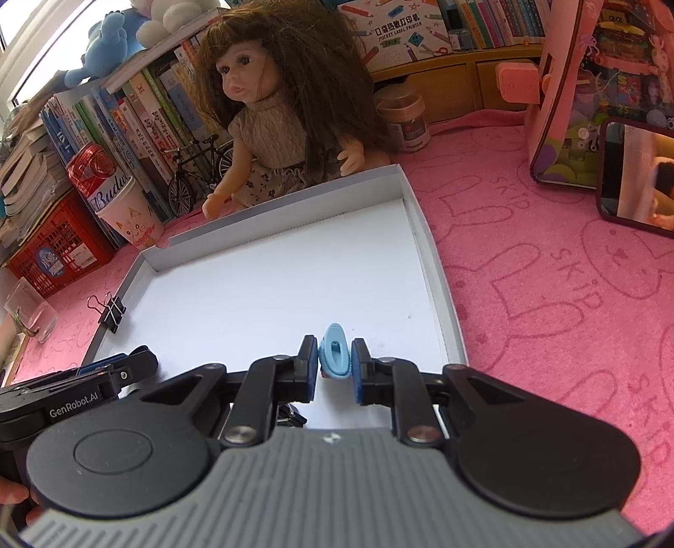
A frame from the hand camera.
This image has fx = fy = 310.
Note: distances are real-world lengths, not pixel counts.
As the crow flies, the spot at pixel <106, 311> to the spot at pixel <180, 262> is 10.3 centimeters.
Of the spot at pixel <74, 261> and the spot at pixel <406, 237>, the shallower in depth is the spot at pixel <406, 237>.
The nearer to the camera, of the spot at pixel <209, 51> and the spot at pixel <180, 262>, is the spot at pixel <209, 51>.
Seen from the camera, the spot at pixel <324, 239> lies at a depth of 26.7 centimeters.
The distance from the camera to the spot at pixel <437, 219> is 24.2 centimeters.
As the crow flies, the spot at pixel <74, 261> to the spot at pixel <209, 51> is 48.9 centimeters.
